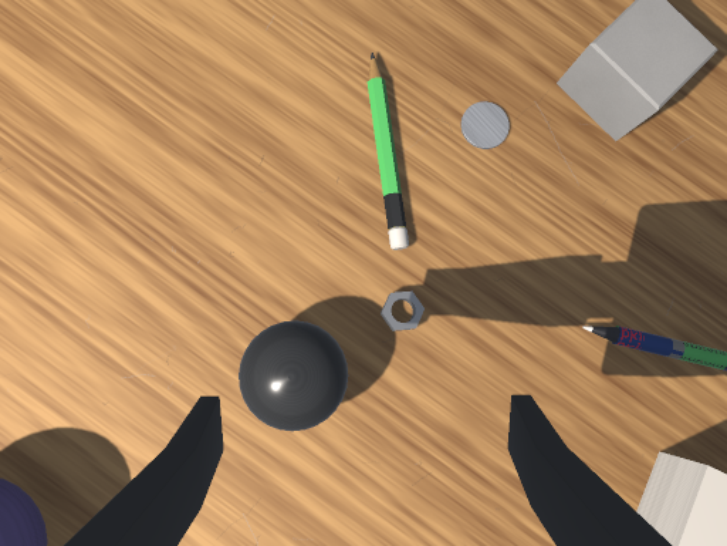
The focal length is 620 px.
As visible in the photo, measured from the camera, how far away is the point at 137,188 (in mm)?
271

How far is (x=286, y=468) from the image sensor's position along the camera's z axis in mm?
259

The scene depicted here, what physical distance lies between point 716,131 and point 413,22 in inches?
6.01

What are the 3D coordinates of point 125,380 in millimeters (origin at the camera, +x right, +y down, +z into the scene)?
(-100, 45, 260)

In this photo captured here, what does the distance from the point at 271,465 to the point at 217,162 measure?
13.3cm

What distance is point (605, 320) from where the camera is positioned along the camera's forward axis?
0.908ft

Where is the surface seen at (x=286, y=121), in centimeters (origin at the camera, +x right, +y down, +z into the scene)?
(-3.5, -6.9, 27.9)

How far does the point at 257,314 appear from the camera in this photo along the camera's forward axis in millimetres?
267

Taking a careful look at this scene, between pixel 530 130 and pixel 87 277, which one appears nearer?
pixel 87 277

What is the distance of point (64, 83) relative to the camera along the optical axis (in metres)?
0.275

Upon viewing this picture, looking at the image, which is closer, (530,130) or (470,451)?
(470,451)

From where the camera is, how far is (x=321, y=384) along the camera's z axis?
226 millimetres

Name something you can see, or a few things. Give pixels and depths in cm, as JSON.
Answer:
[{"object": "ball", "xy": [293, 376], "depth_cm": 22.2}, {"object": "pen", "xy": [662, 346], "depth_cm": 26.8}, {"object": "pencil", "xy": [386, 158], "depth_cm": 27.2}, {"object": "block", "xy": [686, 502], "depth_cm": 23.8}, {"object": "nut", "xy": [415, 307], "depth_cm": 26.3}, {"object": "coin", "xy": [484, 125], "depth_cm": 28.3}]

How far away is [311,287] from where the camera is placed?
270 mm

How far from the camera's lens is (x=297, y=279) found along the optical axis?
27.0cm

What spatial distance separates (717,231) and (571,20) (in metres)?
0.121

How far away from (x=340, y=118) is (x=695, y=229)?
0.564 feet
